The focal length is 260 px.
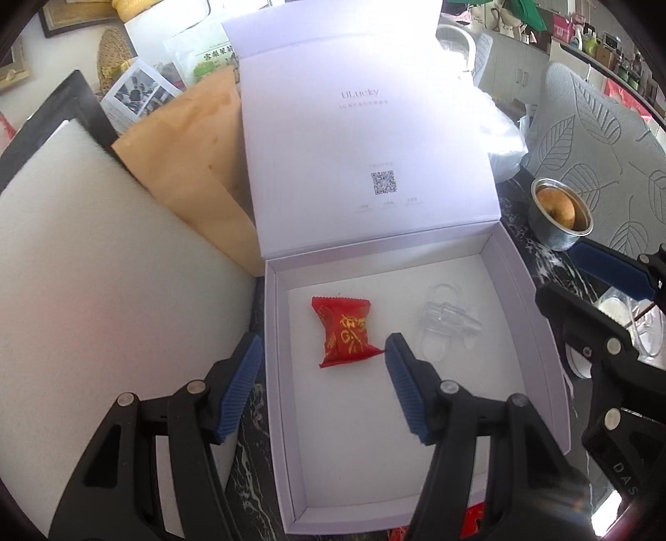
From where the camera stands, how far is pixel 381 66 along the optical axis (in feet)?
0.588

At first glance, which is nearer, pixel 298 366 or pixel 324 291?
pixel 298 366

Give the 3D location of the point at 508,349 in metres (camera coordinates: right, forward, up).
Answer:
(0.156, 0.167, -0.069)

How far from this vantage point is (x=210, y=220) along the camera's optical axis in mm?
216

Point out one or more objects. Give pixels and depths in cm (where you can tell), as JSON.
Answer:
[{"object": "apple", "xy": [560, 212]}, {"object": "red candy packet", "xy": [346, 331], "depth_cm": 18.1}, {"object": "white box", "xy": [516, 266], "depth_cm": 17.8}]

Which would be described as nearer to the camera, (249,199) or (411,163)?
(411,163)

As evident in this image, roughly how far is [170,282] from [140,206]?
6.2 centimetres

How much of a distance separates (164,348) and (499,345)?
261 millimetres

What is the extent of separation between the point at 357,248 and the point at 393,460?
170 millimetres

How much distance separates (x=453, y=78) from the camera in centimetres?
17.5

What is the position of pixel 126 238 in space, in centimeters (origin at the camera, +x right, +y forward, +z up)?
(-13.3, 13.3, 1.9)

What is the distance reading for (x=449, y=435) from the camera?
52 millimetres

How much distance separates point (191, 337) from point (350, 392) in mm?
129

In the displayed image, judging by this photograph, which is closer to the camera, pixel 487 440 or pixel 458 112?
pixel 487 440

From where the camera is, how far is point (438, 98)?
0.586 ft

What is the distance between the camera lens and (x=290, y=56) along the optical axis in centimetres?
18.4

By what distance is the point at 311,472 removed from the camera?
145mm

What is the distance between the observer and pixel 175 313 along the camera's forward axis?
0.164 meters
